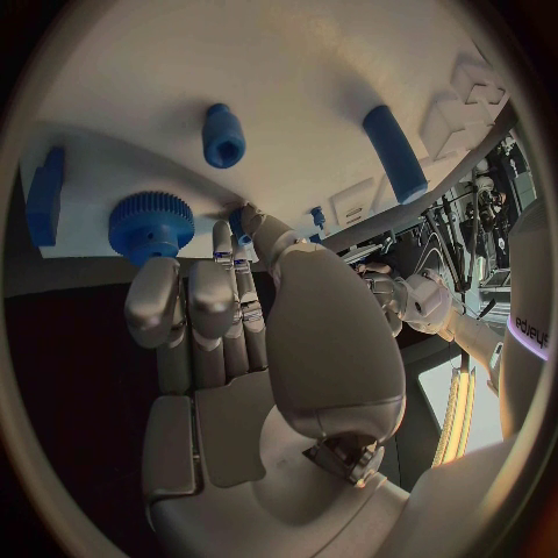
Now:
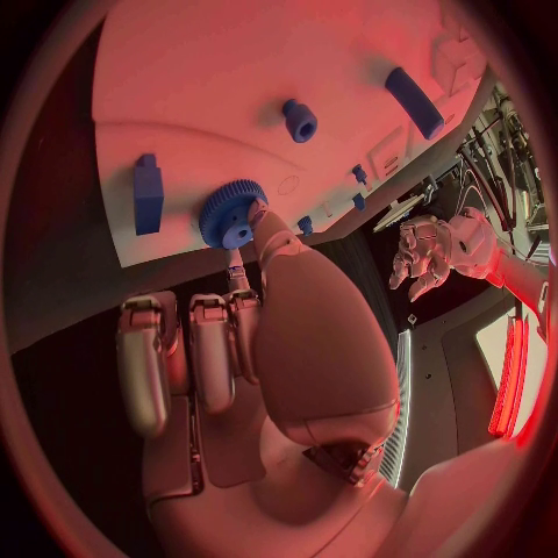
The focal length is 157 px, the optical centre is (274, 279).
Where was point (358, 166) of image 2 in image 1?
[318, 209]
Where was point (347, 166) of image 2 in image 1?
[304, 205]
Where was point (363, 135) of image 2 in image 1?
[326, 176]
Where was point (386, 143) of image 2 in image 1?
[352, 192]
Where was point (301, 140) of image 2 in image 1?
[218, 163]
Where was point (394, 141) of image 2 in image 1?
[362, 192]
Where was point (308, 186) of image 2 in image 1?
hidden
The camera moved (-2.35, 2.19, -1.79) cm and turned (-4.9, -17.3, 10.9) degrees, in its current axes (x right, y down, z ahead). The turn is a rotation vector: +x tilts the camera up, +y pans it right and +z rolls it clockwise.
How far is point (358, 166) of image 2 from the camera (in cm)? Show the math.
Match in image 1: (318, 209)
Lens distortion: too large to triangulate
Estimated depth ≈ 15.8 cm
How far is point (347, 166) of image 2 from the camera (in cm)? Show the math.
Match in image 1: (304, 205)
Lens distortion: too large to triangulate
Estimated depth ≈ 15.1 cm
